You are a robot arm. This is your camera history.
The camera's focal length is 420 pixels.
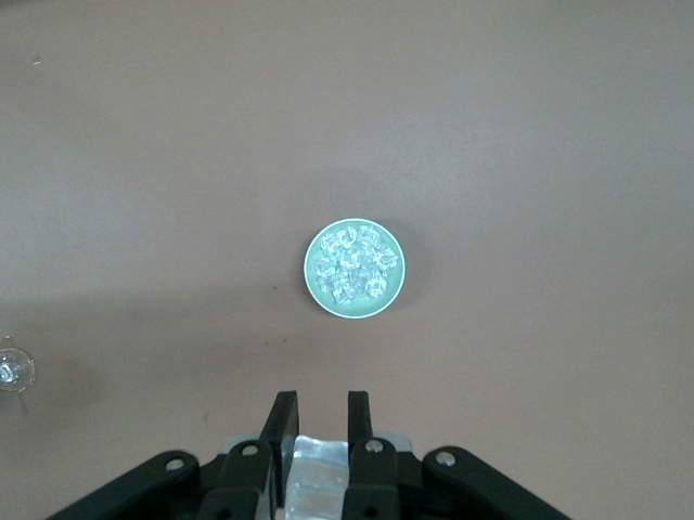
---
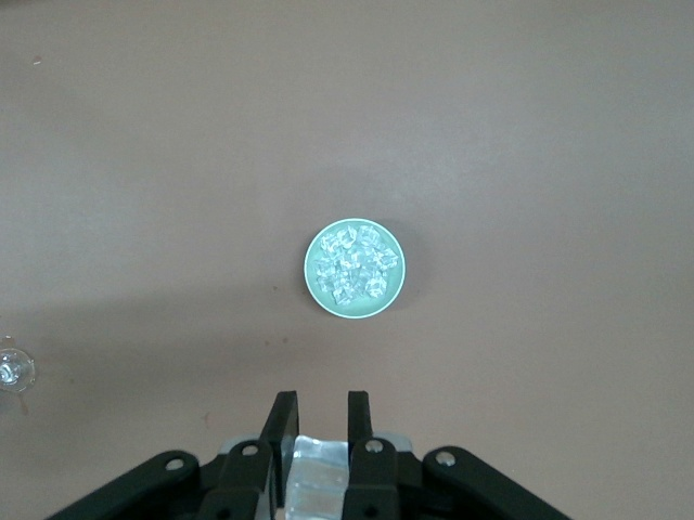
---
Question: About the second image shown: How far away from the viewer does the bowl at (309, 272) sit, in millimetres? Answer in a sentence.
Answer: The camera is 581 mm from the bowl at (309, 272).

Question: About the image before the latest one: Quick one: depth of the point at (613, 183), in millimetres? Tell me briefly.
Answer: Roughly 587 mm.

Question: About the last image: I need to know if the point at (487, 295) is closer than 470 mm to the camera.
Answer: nope

